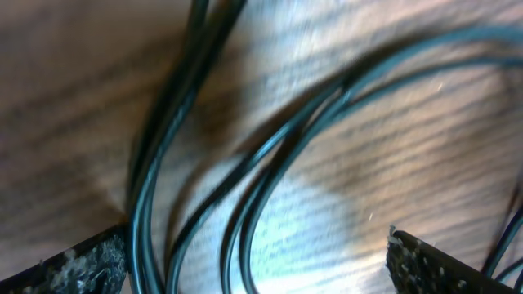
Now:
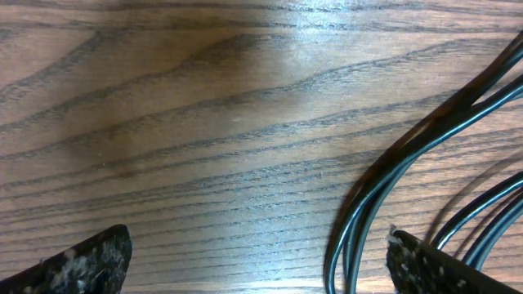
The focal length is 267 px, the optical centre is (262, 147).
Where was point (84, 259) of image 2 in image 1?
on the gripper
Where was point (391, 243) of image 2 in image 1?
on the gripper
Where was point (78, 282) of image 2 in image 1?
on the gripper
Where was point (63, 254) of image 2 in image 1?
on the gripper
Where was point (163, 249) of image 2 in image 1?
out of view
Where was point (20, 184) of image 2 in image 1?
out of view
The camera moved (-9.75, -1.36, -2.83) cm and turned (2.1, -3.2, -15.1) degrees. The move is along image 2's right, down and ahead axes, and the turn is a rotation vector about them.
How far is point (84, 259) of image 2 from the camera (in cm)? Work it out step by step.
Same point in image 1: it moves with the camera, so can't triangulate
Depth ~ 7.1 cm
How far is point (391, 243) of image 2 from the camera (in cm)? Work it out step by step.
Same point in image 1: it moves with the camera, so can't triangulate
Depth ~ 9.3 cm
